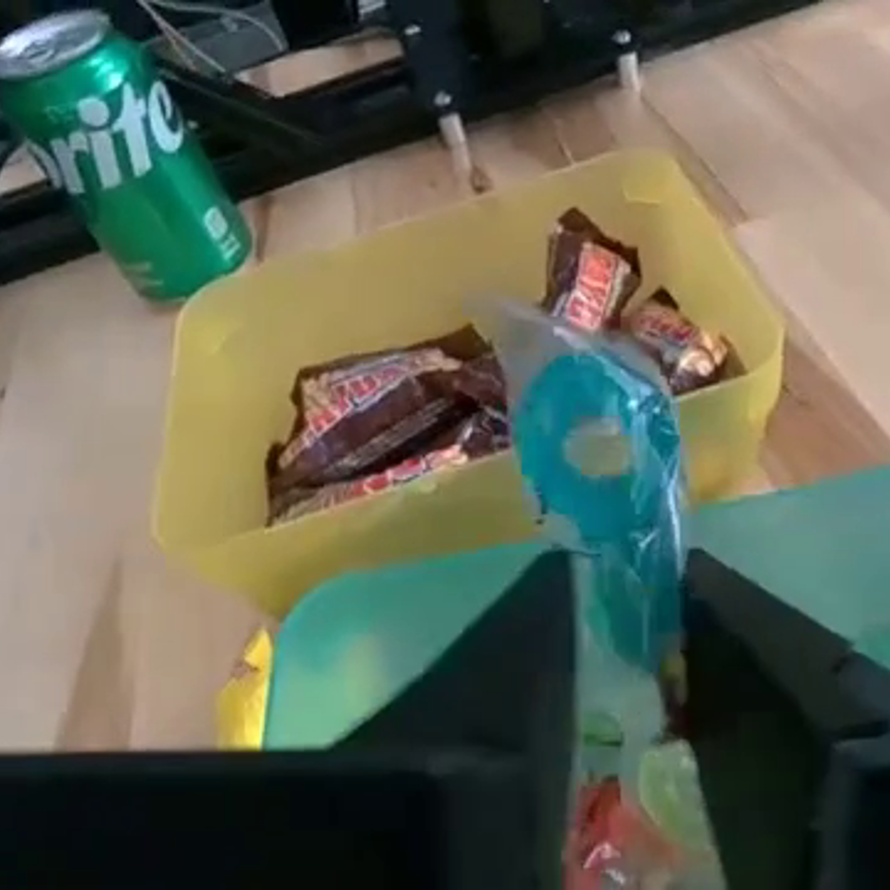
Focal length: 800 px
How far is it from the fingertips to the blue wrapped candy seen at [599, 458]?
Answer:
Around 0.8 in
